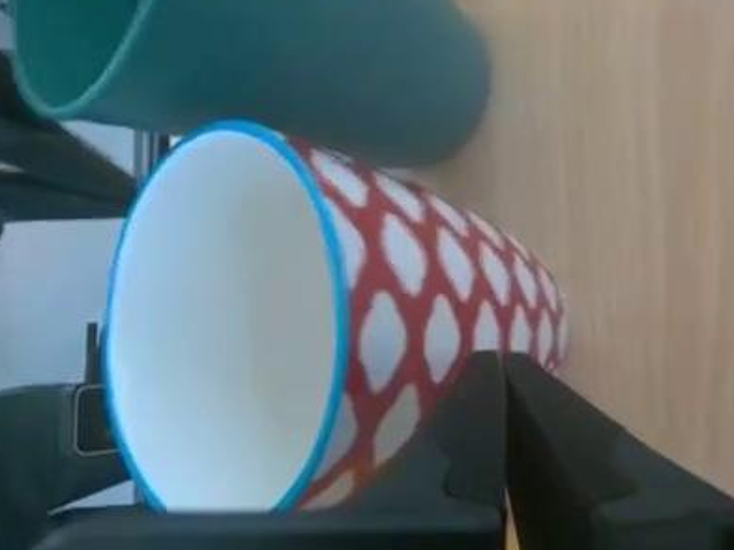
Question: Depth of the spot at pixel (113, 40) from the viewer, in metres? Number only.
Answer: 0.180

Question: Quick one: depth of the spot at pixel (165, 107), in metres? Number only.
Answer: 0.141

Question: What's the as-the-crow-flies distance from the spot at pixel (478, 410) to the spot at pixel (330, 88), in metres? Number only.
Answer: 0.105

